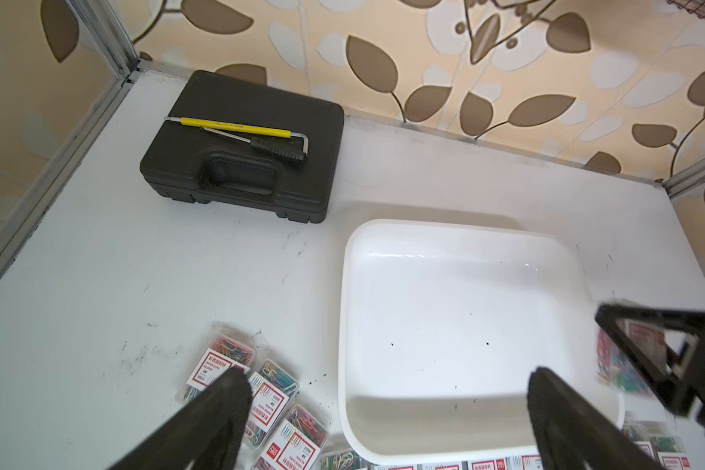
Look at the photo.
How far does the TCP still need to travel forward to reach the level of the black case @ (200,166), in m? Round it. 0.30m.
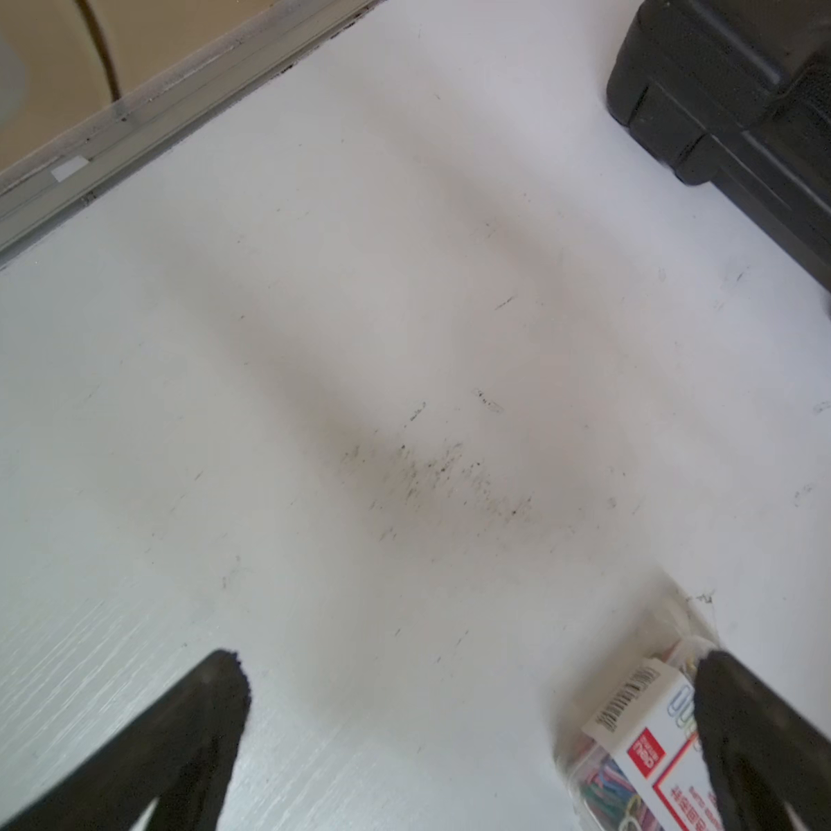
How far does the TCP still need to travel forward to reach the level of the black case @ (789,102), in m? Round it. 0.18m.
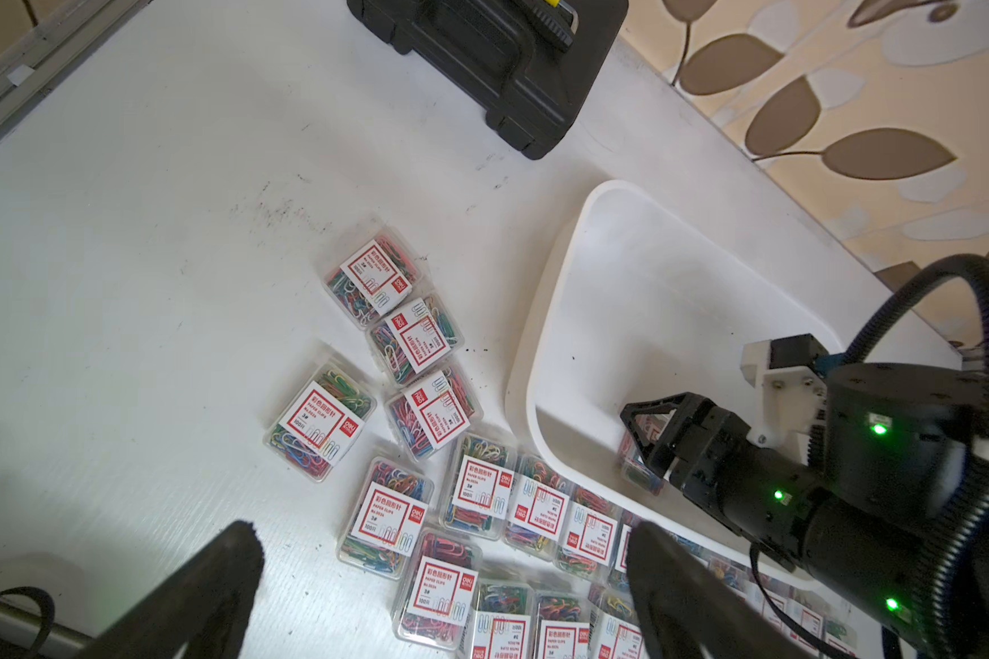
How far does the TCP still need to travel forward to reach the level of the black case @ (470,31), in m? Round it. 0.37m.
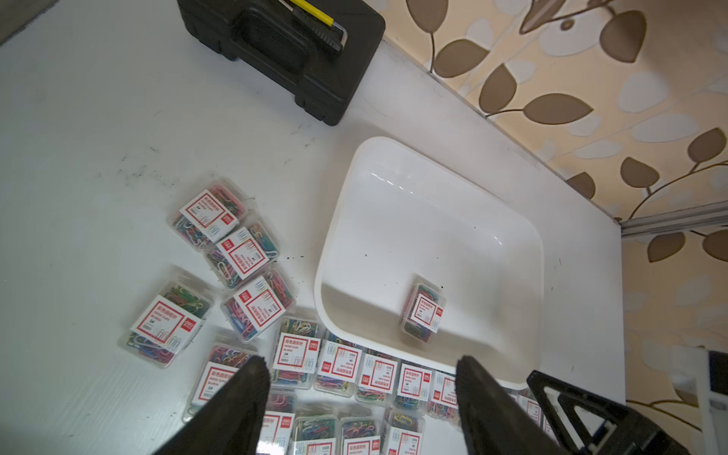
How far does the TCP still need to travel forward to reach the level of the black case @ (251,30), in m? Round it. 0.35m.
